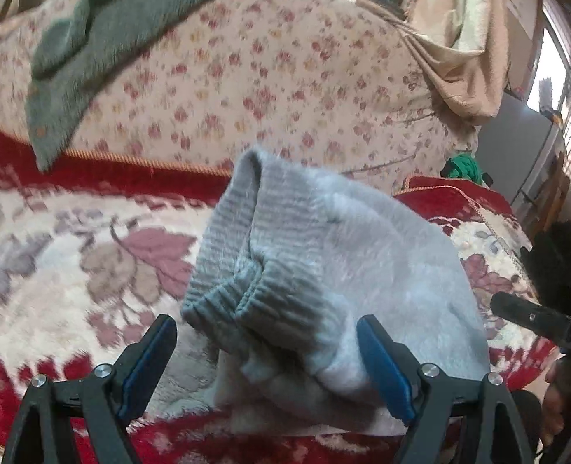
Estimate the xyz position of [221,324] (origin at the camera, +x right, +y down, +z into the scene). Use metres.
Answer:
(-0.029, 0.043, 0.110)

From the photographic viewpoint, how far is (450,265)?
0.705 feet

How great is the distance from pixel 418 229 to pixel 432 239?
0.022 metres

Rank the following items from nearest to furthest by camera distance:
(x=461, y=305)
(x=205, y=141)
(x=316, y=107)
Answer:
1. (x=461, y=305)
2. (x=205, y=141)
3. (x=316, y=107)

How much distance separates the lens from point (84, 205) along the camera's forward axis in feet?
0.963

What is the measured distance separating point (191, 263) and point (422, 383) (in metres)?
0.256

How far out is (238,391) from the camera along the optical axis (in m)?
0.118

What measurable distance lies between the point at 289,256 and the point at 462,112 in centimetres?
74.0

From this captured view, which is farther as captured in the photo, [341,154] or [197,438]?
[341,154]

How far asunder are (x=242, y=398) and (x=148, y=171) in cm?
42.7

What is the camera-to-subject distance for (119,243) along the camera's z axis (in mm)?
254

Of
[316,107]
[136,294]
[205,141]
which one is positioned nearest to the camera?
[136,294]

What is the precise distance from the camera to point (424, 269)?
0.654ft

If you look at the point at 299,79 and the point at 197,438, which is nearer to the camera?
the point at 197,438

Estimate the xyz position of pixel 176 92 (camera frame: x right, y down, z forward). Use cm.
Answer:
(-20.6, -27.7, 41.0)

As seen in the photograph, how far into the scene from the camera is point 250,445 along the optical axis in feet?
0.461

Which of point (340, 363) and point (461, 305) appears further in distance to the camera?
point (461, 305)

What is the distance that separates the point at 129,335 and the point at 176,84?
45.6 cm

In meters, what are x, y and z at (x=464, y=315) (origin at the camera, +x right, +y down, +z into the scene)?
(0.159, 0.069, 0.172)

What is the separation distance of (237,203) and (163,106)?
15.61 inches

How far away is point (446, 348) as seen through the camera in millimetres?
144

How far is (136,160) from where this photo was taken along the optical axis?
40.5 cm

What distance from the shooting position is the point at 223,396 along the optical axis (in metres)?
0.123
